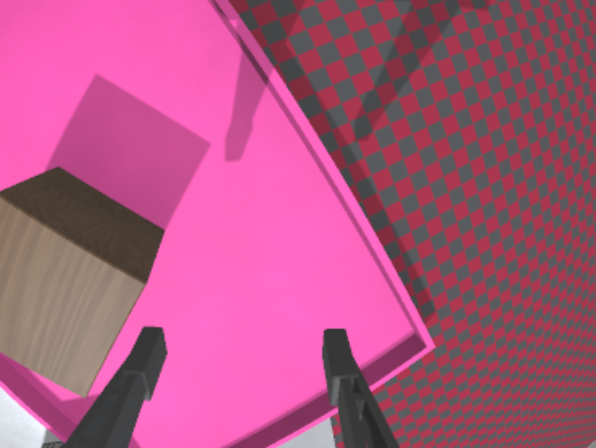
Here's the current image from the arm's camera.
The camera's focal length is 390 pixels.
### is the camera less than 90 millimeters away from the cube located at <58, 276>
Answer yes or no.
No

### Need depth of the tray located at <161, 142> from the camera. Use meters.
0.171 meters

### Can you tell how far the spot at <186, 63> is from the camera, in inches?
6.4 inches

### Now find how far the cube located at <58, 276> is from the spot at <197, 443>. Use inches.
6.7 inches

